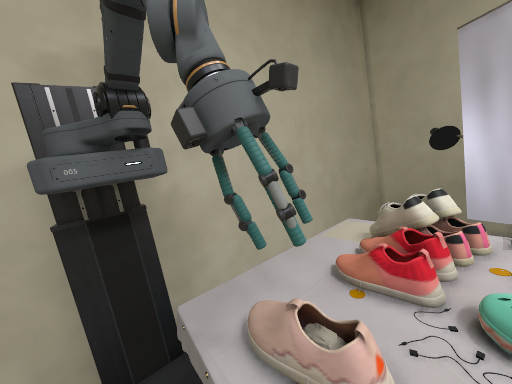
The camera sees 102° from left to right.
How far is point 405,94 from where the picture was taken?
2.016m

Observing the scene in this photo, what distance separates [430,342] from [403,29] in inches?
102.66

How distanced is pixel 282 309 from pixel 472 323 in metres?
0.285

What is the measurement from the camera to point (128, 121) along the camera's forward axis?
1.644ft

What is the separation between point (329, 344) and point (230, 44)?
1584 millimetres

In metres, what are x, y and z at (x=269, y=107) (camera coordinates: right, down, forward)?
(0.098, -0.615, 1.514)

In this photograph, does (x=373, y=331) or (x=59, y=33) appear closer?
(x=373, y=331)

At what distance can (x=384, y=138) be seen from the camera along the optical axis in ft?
7.388

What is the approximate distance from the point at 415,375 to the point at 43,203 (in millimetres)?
1248

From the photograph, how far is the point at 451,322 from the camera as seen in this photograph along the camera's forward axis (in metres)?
0.320

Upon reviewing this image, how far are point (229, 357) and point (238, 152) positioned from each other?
3.836ft

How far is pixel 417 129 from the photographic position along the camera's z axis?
2.001 metres

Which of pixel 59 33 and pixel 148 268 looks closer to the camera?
pixel 148 268

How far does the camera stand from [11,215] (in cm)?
81.2

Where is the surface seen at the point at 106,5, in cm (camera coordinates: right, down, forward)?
(-26.3, -32.9, 36.7)

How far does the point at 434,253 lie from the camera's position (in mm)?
409

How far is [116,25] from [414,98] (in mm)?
2431

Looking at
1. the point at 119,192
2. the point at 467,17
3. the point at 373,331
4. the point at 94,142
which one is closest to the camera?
the point at 373,331

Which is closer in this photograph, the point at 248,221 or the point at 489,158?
the point at 248,221

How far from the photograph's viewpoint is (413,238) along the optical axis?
49.0 cm

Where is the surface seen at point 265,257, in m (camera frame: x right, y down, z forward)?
(0.069, 0.474, 1.505)

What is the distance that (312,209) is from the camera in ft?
5.846

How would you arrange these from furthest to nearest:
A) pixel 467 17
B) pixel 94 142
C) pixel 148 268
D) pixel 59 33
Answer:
pixel 467 17, pixel 59 33, pixel 148 268, pixel 94 142
